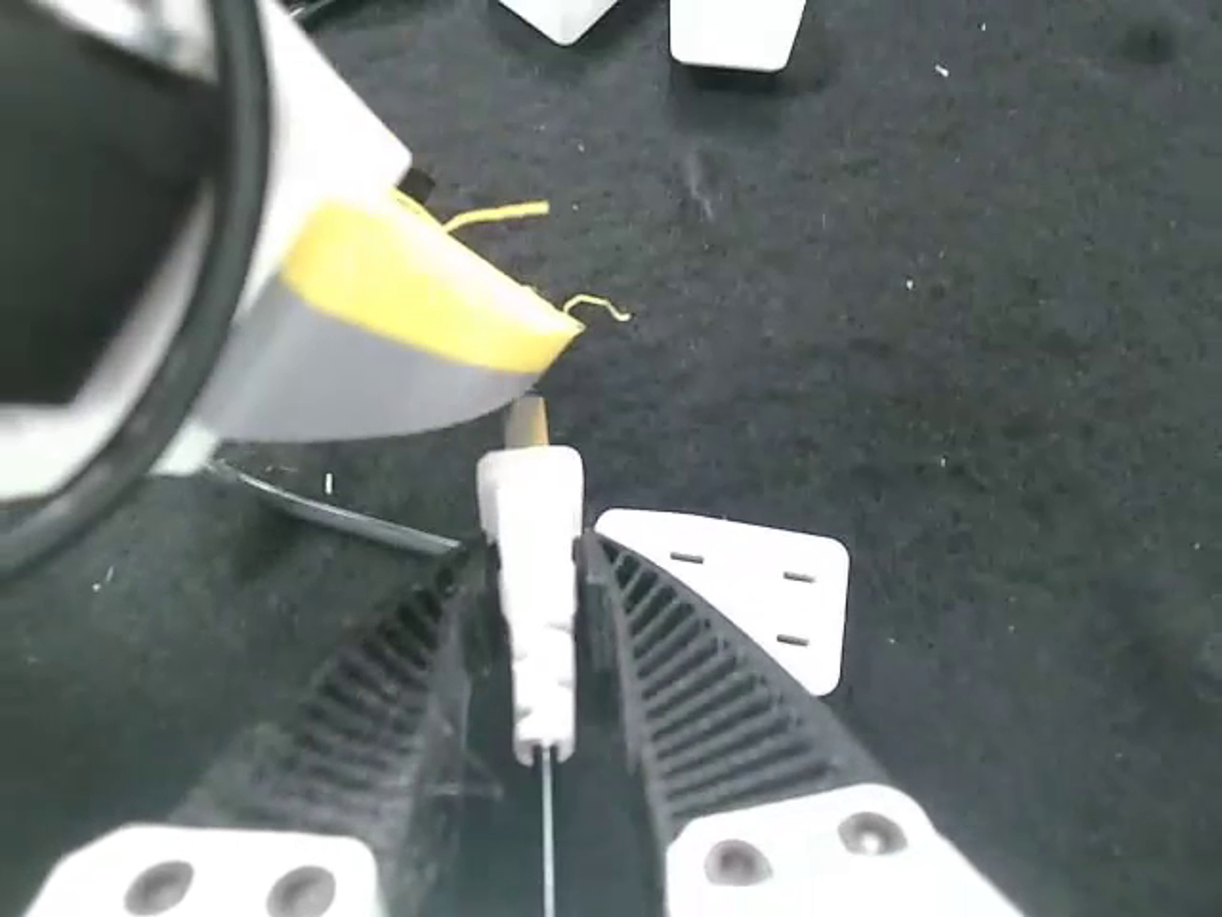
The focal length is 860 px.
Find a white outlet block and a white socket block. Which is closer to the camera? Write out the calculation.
White outlet block: at (774, 581), depth: about 16.3 cm
White socket block: at (715, 33), depth: about 21.3 cm
Depths: 16.3 < 21.3
Closer to the camera: white outlet block
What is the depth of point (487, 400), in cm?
10.2
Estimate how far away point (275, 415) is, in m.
0.074
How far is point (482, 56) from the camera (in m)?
0.227
